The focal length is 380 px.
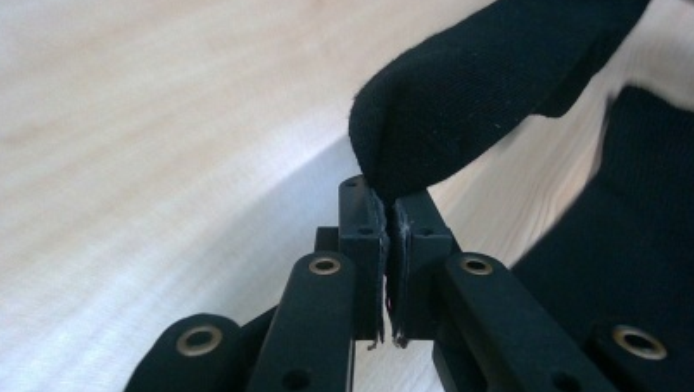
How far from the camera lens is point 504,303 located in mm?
61

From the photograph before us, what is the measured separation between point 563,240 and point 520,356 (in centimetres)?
16.4

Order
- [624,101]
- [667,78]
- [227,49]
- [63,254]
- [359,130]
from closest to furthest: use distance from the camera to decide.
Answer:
[359,130]
[63,254]
[227,49]
[624,101]
[667,78]

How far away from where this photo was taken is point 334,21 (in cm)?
26.2

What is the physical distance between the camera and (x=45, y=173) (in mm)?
166

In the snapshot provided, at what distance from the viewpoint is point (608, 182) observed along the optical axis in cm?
21.6

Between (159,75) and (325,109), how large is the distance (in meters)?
0.10

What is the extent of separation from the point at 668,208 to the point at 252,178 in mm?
229

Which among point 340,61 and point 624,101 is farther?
point 624,101

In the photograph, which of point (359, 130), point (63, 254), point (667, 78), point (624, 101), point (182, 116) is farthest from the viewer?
point (667, 78)

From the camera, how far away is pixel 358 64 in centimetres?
24.1

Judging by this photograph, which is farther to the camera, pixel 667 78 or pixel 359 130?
pixel 667 78

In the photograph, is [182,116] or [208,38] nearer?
[182,116]

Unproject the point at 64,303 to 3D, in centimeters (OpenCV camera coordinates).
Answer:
(-10.7, 4.1, 13.9)

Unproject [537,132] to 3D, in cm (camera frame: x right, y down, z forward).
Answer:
(11.9, -4.0, 23.3)

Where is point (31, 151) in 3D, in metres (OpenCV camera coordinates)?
(-0.148, -0.021, 0.171)

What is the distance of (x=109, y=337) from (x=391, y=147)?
12.4 cm

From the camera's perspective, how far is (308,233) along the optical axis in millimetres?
172

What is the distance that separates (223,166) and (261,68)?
76 millimetres

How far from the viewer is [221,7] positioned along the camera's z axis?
9.87 inches

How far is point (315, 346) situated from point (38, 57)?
0.24m

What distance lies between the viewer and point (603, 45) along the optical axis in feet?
0.53

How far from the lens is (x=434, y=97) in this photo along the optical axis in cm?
11.5
